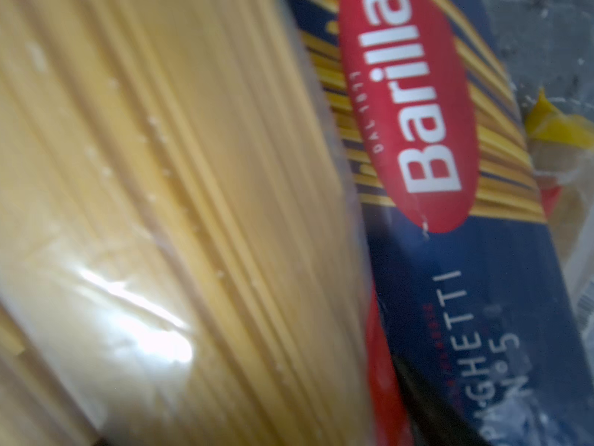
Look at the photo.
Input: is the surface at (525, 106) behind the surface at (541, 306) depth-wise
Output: Yep
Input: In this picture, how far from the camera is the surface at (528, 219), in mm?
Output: 78
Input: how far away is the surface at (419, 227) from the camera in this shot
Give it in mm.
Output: 78
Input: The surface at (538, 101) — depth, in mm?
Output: 127
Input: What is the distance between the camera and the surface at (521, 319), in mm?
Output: 78
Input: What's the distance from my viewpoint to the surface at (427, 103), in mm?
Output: 75
